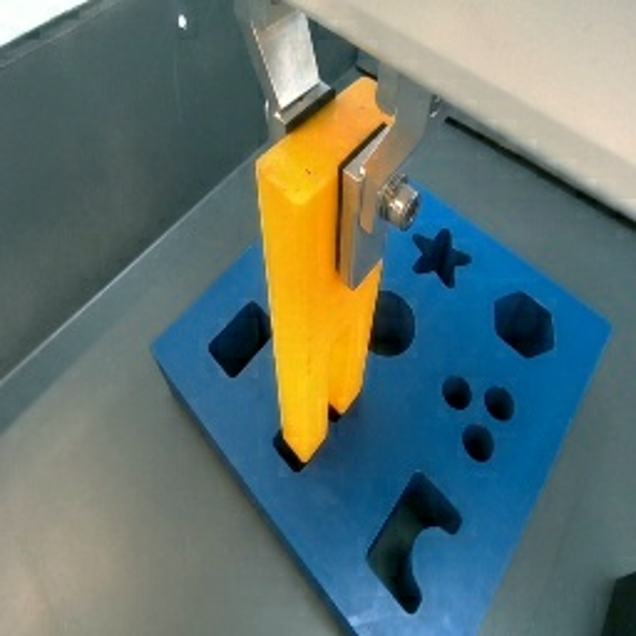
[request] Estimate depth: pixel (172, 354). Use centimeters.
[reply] about 26.1 centimeters
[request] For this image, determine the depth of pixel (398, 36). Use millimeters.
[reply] about 75 millimeters
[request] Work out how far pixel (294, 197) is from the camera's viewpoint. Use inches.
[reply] about 4.5 inches
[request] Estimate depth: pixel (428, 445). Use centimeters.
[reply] about 23.1 centimeters
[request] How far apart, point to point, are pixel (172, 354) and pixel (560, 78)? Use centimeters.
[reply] about 24.5 centimeters
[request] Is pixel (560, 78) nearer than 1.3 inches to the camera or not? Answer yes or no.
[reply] no
